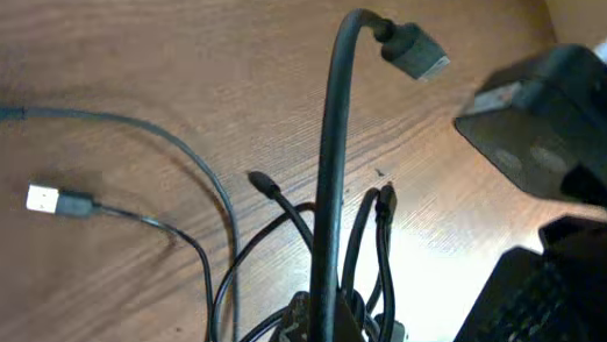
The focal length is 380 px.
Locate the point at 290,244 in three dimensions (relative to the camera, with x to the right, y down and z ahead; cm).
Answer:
(-1.0, 5.6, 28.9)

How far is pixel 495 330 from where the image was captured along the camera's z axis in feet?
0.39

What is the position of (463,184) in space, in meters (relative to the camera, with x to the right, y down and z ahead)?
(0.190, 0.016, 0.437)

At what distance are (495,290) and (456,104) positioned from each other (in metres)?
0.37

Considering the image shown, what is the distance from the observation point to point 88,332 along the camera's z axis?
0.21 metres

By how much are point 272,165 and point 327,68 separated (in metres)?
0.11

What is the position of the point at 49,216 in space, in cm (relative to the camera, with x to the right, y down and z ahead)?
(-13.5, 2.5, 20.8)

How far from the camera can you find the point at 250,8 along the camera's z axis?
11.97 inches

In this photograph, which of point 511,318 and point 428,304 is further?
point 428,304

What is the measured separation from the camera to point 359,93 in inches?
14.14

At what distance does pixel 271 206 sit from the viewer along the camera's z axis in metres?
0.29

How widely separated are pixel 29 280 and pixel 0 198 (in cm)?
4.4

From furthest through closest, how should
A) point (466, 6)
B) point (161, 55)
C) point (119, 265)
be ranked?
point (466, 6), point (161, 55), point (119, 265)

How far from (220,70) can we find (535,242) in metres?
0.49

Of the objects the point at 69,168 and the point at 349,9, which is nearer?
the point at 69,168

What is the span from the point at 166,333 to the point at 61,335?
5.4 cm

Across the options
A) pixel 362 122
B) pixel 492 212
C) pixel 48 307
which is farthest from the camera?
pixel 492 212

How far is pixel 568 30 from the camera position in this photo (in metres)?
0.68

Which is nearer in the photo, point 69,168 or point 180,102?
point 69,168

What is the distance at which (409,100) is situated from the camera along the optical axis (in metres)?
0.40

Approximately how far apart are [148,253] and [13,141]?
91mm

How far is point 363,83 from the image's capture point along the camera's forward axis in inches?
14.35

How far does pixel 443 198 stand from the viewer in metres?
0.41
